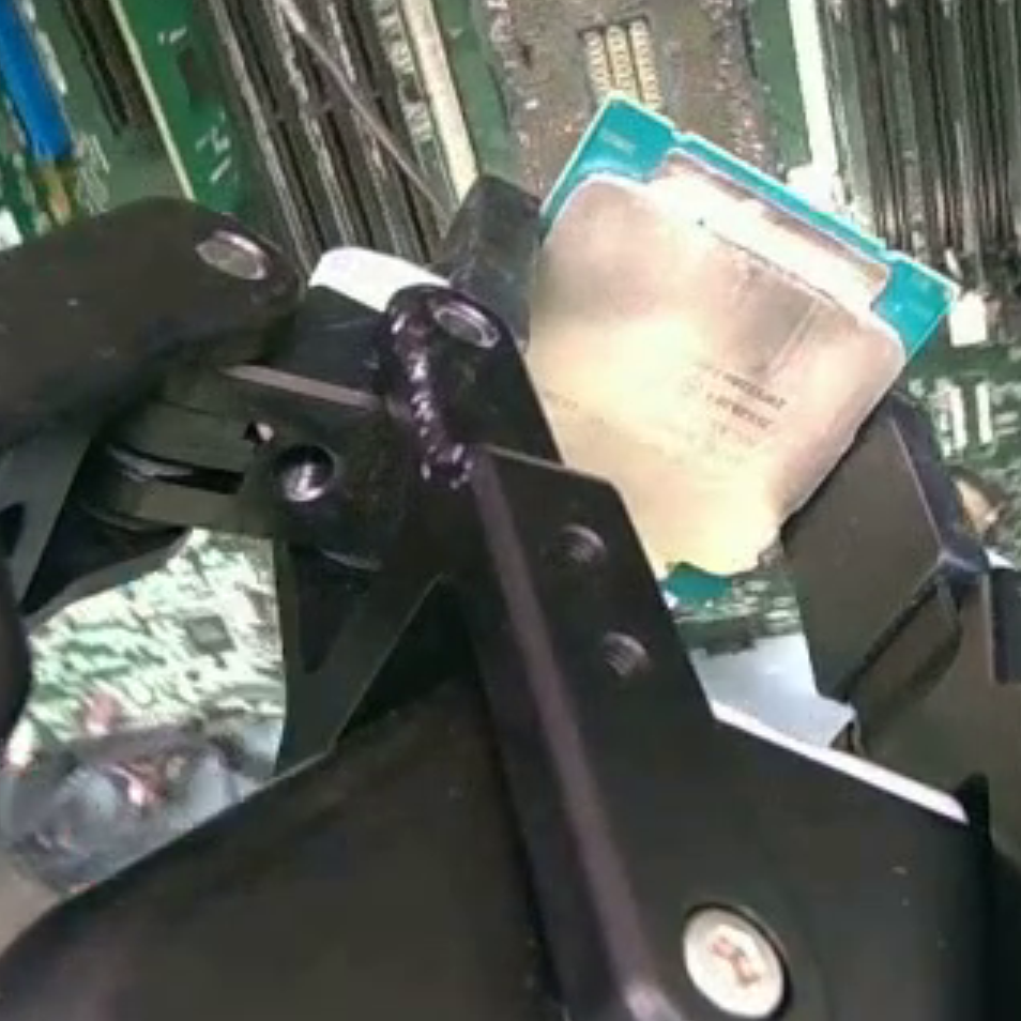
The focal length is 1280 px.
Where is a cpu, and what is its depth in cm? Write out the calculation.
Pixel: (707, 351)
Edge pixels: (538, 266), (845, 446)
Span in the image = √((845 - 538)² + (446 - 266)²) = 356 px
Real span ≈ 4.1 cm
Depth = focal length × real span / span in the image = 1280 × 4.1 / 356 = 14.7 cm
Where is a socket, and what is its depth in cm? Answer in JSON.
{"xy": [611, 14], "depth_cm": 24.3}
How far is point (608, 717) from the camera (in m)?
0.074
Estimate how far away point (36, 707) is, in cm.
33.5
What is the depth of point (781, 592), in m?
0.310
